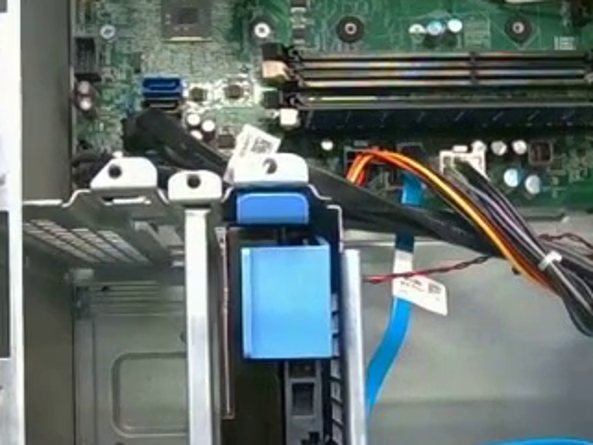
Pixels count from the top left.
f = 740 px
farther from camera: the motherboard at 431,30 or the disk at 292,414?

The motherboard lies farther out.

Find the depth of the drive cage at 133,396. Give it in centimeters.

The depth is 31.4 centimeters.

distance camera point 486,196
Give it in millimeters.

About 276 millimeters.

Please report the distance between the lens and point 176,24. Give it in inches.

About 12.8 inches from the camera.

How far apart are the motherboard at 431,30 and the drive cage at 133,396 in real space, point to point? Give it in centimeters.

20.5 centimeters or so.

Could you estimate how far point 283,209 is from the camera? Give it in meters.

Close to 0.170 meters.

